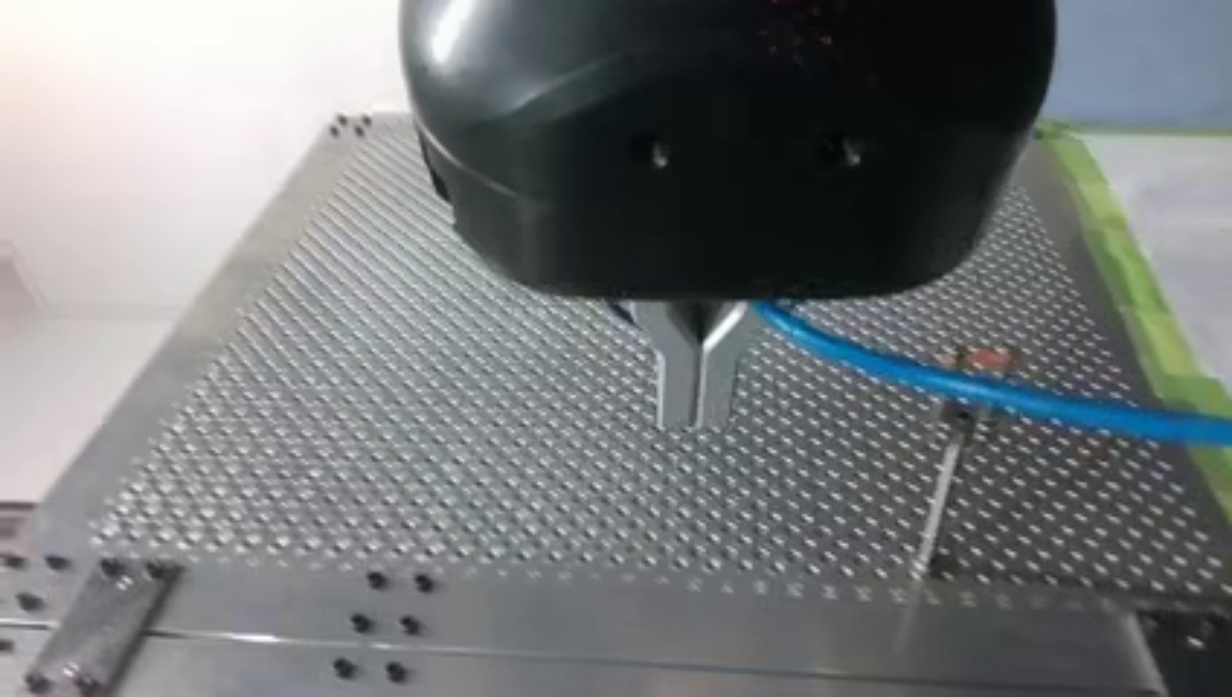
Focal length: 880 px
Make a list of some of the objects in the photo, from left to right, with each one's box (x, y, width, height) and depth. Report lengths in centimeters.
1. metal bracket: [23, 558, 157, 139], 53.6 cm
2. metal rod: [912, 427, 61, 151], 46.9 cm

